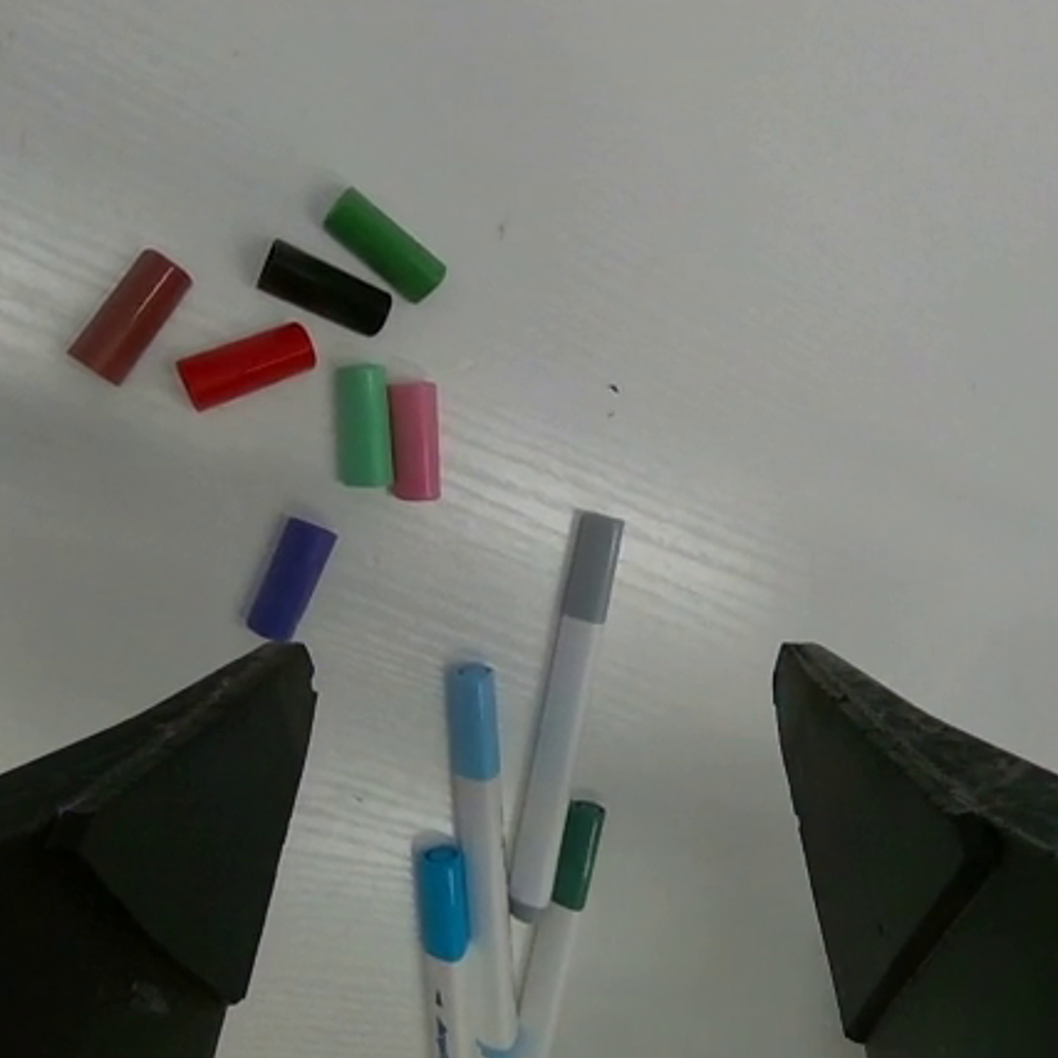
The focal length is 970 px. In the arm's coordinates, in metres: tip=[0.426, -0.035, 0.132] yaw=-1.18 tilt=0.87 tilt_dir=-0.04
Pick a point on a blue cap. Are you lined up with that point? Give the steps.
Blue cap: pixel (442, 885)
Where the gripper would land if it went straight down: (356, 570)
Error right in the picture ≈ 0.020 m
Error up in the picture ≈ -0.090 m
Picture right, in the arm's axes = (cos(yaw), sin(yaw)) = (cos(-1.18), sin(-1.18)) = (0.381, -0.925)
Picture up, in the arm's axes = (-sin(yaw), cos(yaw)) = (0.925, 0.381)
Move = error right × picture right + error up × picture up = 0.020 × (0.381, -0.925) + (-0.090) × (0.925, 0.381) = (-0.076, -0.053) m
New position = tip + move = (0.426, -0.035) + (-0.076, -0.053) = (0.350, -0.088) m
Distance to move = √((-0.076)² + (-0.053)²) = 0.093 m
Lined up (within 0.02 m)? 0.093 ≥ 0.02, so no
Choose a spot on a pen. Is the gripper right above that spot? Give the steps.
Pen: pixel (598, 541)
Where the gripper would land if it went straight down: (356, 570)
Error right in the picture ≈ 0.069 m
Error up in the picture ≈ 0.004 m
Picture right, in the arm's axes = (cos(yaw), sin(yaw)) = (cos(-1.18), sin(-1.18)) = (0.381, -0.925)
Picture up, in the arm's axes = (-sin(yaw), cos(yaw)) = (0.925, 0.381)
Move = error right × picture right + error up × picture up = 0.069 × (0.381, -0.925) + 0.004 × (0.925, 0.381) = (0.030, -0.062) m
New position = tip + move = (0.426, -0.035) + (0.030, -0.062) = (0.456, -0.097) m
Distance to move = √(0.030² + (-0.062)²) = 0.069 m
Lined up (within 0.02 m)? 0.069 ≥ 0.02, so no
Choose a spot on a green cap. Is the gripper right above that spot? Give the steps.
Green cap: pixel (585, 818)
Where the gripper would land if it went straight down: (356, 570)
Error right in the picture ≈ 0.066 m
Error up in the picture ≈ -0.079 m
Picture right, in the arm's axes = (cos(yaw), sin(yaw)) = (cos(-1.18), sin(-1.18)) = (0.381, -0.925)
Picture up, in the arm's axes = (-sin(yaw), cos(yaw)) = (0.925, 0.381)
Move = error right × picture right + error up × picture up = 0.066 × (0.381, -0.925) + (-0.079) × (0.925, 0.381) = (-0.048, -0.091) m
New position = tip + move = (0.426, -0.035) + (-0.048, -0.091) = (0.378, -0.126) m
Distance to move = √((-0.048)² + (-0.091)²) = 0.103 m
Lined up (within 0.02 m)? 0.103 ≥ 0.02, so no
